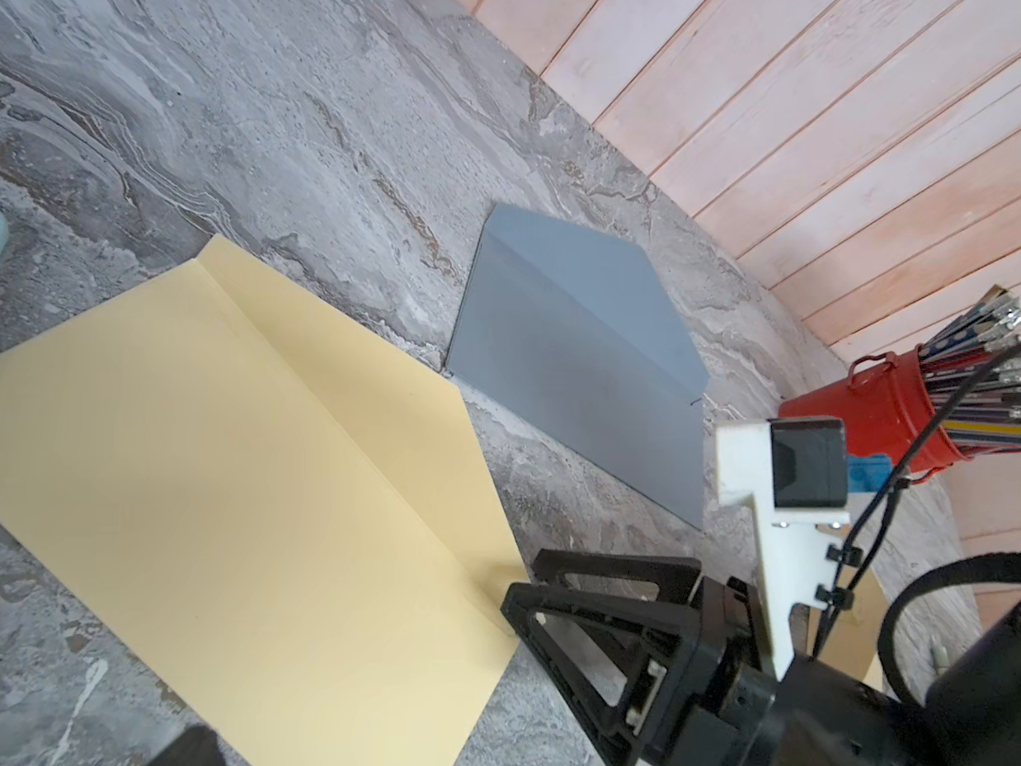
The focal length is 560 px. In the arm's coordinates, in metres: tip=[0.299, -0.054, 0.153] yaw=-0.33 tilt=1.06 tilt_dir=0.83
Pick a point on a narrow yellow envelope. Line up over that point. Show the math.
Narrow yellow envelope: at (231, 465)
Where the gripper would land: (272, 734)
Offset right in the picture: about -0.032 m
Offset up in the picture: about 0.087 m
Picture right, in the arm's axes = (cos(yaw), sin(yaw)) = (cos(-0.33), sin(-0.33)) = (0.946, -0.324)
Picture up, in the arm's axes = (-sin(yaw), cos(yaw)) = (0.324, 0.946)
Move = offset right * picture right + offset up * picture up = -0.032 * (0.946, -0.324) + 0.087 * (0.324, 0.946) = (-0.002, 0.093) m
Goal = tip + move = (0.299, -0.054) + (-0.002, 0.093) = (0.297, 0.039) m
Length of the move = sqrt((-0.002)^2 + 0.093^2) = 0.093 m
Lined up to begin with (within 0.02 m)? 0.093 >= 0.02, so no
